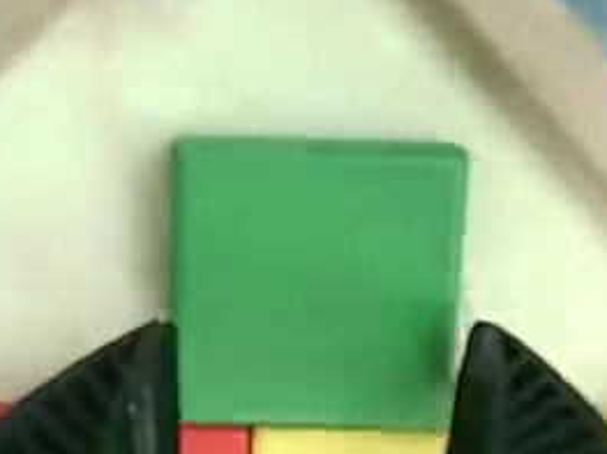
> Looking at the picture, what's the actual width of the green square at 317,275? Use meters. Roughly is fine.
0.03 meters
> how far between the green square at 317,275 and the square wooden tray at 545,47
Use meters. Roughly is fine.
0.04 meters
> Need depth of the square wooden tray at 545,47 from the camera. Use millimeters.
124 millimeters
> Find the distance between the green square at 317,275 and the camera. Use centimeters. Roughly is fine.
13 centimeters
